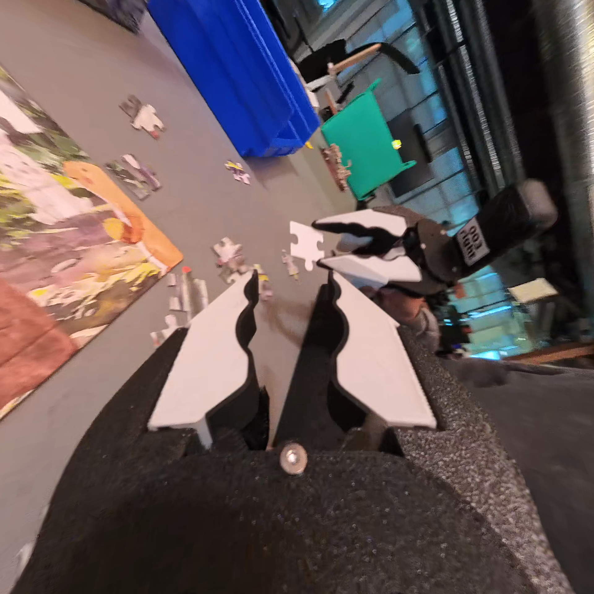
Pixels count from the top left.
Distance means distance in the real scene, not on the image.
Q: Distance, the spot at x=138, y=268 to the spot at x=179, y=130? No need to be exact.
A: 20 cm.
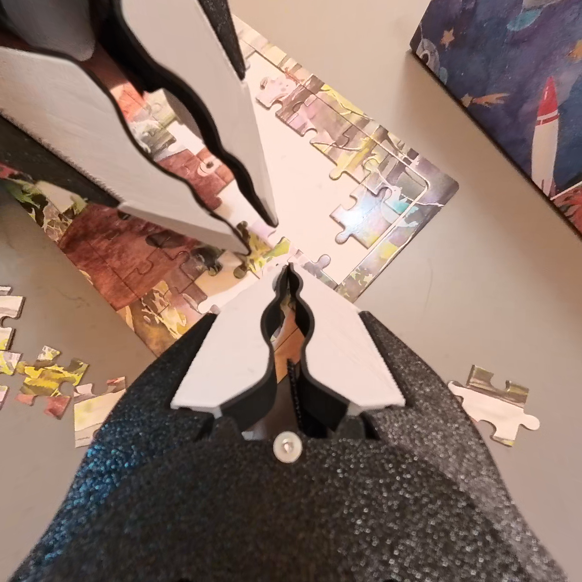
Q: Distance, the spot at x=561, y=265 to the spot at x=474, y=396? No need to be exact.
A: 10 cm.
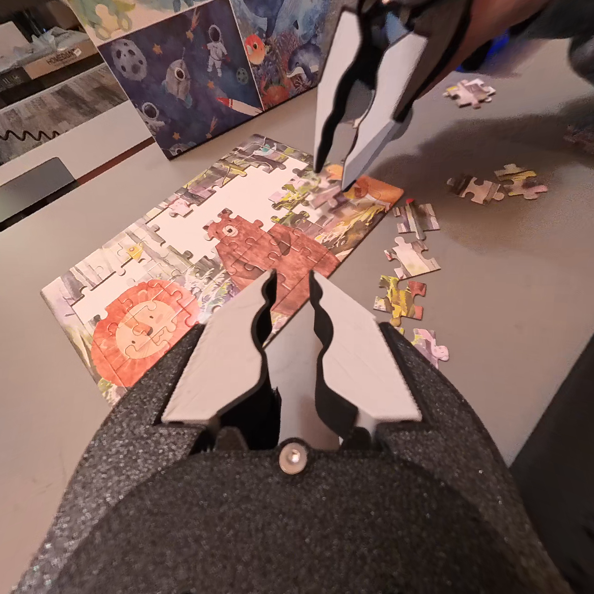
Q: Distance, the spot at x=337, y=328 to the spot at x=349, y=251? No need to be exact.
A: 14 cm.
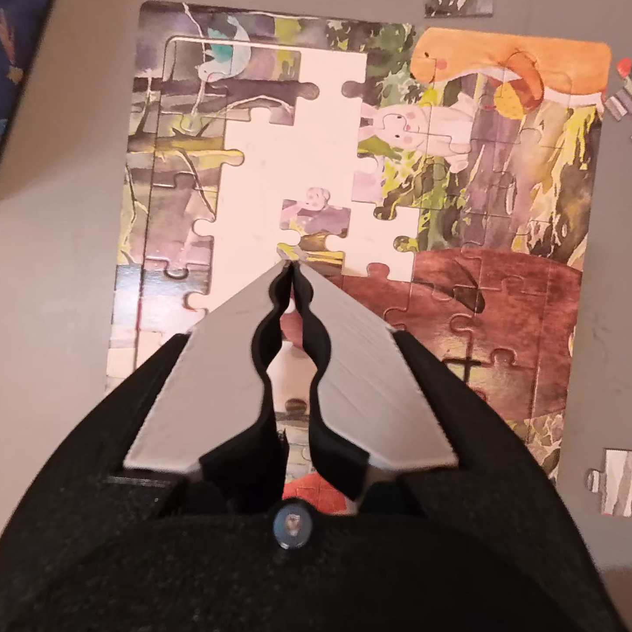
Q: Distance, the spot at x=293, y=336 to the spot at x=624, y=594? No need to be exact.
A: 20 cm.
